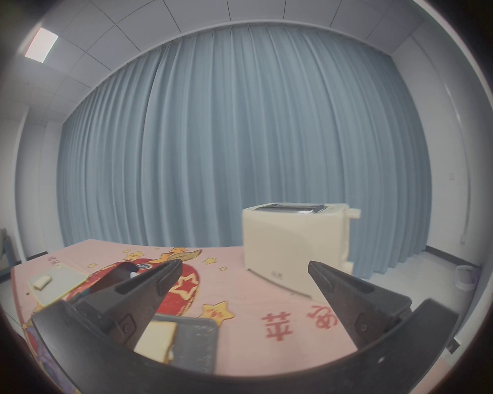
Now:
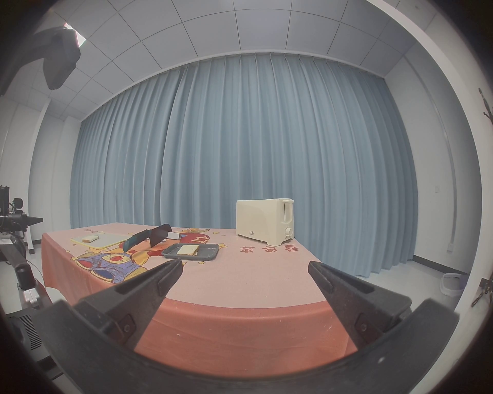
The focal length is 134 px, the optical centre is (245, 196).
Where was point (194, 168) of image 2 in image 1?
[180, 161]
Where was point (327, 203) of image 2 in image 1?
[347, 196]
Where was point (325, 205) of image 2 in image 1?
[346, 199]
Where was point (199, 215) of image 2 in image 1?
[190, 220]
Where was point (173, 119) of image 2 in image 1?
[152, 104]
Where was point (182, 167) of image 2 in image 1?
[166, 161]
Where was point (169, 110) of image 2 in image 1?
[148, 96]
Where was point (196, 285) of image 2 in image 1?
out of view
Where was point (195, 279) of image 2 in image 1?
out of view
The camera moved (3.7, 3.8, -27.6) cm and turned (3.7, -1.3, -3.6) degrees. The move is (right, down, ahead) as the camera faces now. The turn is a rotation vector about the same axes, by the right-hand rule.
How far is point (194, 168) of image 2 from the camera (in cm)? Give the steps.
Same point in image 1: (180, 161)
Lens distortion: too large to triangulate
Depth by eye ≈ 127.3 cm
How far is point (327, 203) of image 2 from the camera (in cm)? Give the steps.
Same point in image 1: (347, 196)
Lens distortion: too large to triangulate
Depth by eye ≈ 113.3 cm
